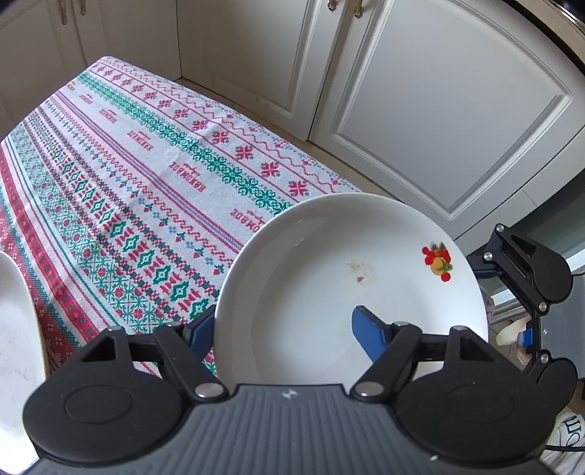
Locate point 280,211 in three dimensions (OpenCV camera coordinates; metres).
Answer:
(-0.007, -0.026, 0.201)

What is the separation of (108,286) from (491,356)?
8.41 inches

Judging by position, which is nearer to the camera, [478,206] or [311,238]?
[311,238]

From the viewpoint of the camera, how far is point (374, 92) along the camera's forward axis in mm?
581

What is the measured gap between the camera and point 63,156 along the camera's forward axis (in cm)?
19.3

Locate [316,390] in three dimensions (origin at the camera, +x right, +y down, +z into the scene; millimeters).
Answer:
(7, 36, 61)

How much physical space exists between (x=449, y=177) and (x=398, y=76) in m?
0.301

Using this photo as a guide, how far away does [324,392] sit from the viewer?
0.060 m

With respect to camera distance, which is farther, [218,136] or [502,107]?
[502,107]

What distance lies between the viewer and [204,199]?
0.196m

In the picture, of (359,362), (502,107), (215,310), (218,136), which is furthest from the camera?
(502,107)

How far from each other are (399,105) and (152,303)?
0.666 m

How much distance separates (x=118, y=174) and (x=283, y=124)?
2.430 feet

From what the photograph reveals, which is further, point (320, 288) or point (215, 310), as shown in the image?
point (320, 288)

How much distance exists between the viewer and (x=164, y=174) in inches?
7.87

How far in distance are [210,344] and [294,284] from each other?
63 millimetres

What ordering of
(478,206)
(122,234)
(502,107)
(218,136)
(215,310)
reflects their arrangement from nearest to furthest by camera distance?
(215,310) → (122,234) → (218,136) → (502,107) → (478,206)

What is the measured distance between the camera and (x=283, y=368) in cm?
14.3

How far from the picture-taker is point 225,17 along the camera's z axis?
59.3cm

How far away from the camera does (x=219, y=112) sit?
237 mm

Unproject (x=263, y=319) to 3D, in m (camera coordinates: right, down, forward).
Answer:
(-0.015, 0.041, 0.149)

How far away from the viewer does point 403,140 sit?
2.101ft
